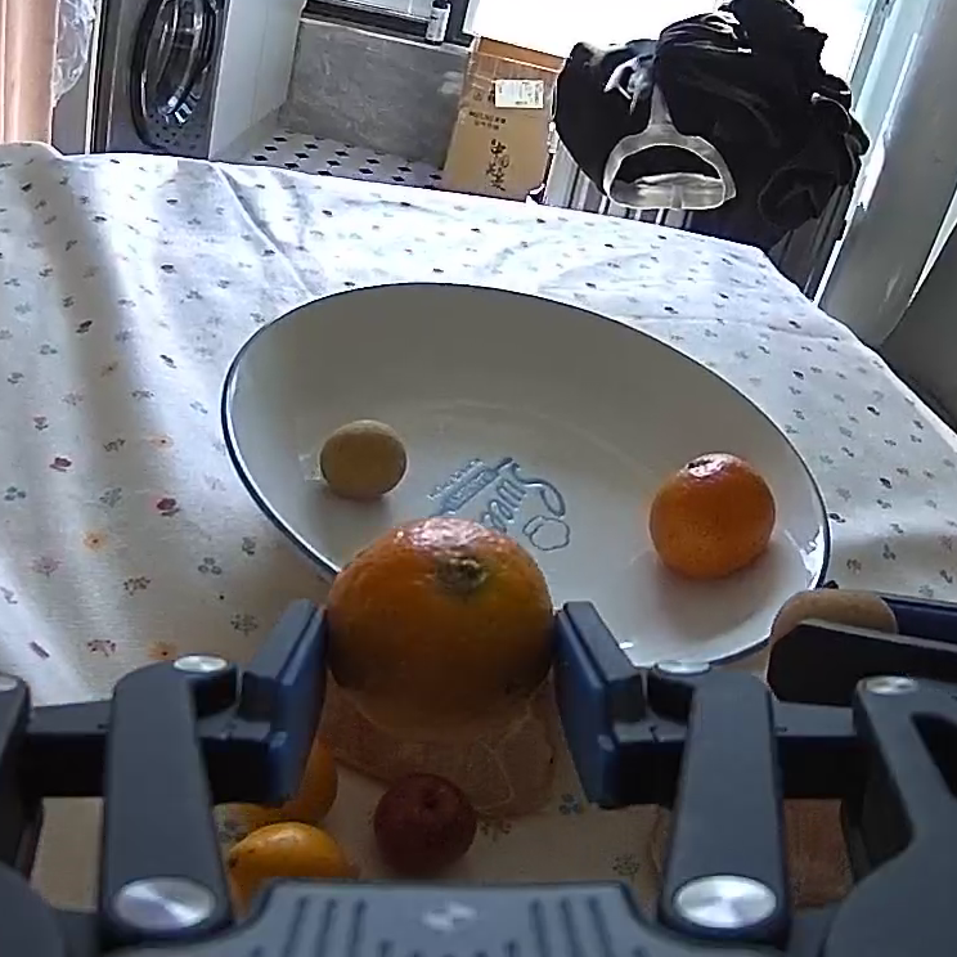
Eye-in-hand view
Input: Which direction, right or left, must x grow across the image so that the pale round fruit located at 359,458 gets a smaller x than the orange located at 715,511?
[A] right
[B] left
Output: [A]
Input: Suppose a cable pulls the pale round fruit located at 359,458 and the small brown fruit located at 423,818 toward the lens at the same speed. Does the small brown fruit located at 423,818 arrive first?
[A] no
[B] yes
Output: [B]
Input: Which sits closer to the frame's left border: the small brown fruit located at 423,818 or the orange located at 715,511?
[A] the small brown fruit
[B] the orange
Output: [A]
